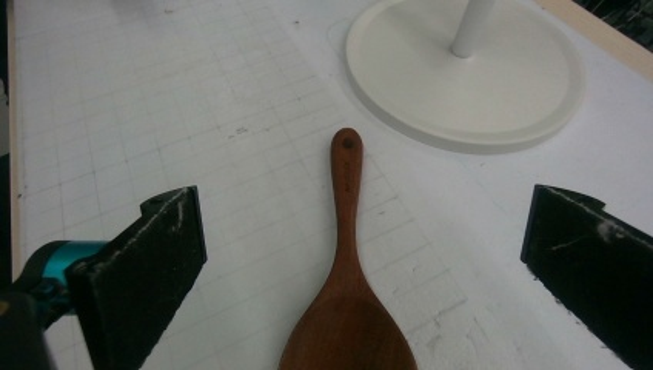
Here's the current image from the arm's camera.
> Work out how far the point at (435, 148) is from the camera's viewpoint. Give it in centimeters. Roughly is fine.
around 26 centimeters
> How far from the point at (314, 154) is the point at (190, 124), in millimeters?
around 106 millimeters
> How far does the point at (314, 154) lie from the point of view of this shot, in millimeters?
around 254 millimeters
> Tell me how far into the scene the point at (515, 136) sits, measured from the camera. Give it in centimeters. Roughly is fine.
around 25 centimeters
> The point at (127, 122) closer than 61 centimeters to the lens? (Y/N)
Y
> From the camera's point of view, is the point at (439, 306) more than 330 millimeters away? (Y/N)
N
